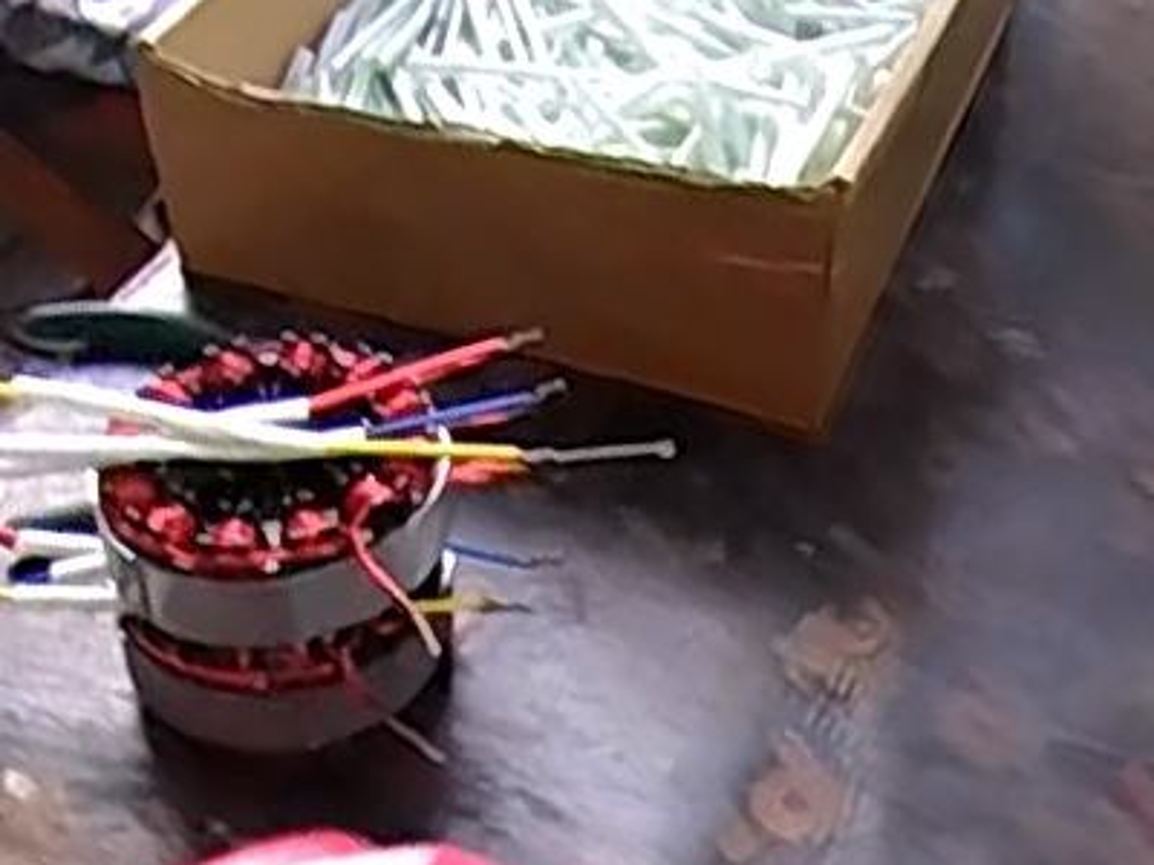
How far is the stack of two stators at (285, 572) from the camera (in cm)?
47.2
